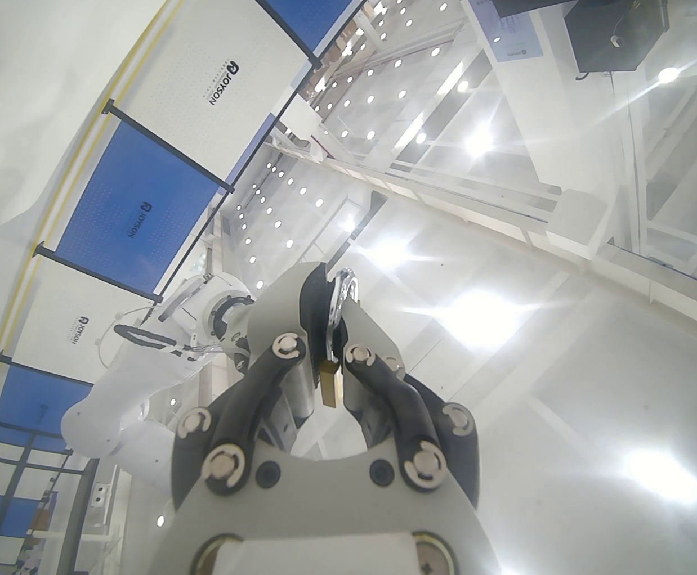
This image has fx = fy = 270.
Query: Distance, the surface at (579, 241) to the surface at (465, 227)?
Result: A straight line from the surface at (579, 241) to the surface at (465, 227) would be 310cm long.
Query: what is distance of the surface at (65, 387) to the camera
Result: In camera coordinates, the surface at (65, 387) has a depth of 295cm.
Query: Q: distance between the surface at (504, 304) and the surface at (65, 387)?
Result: Between the surface at (504, 304) and the surface at (65, 387), the distance is 782cm.
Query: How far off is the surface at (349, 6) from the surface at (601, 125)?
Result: The real-world distance between the surface at (601, 125) and the surface at (349, 6) is approximately 319cm.
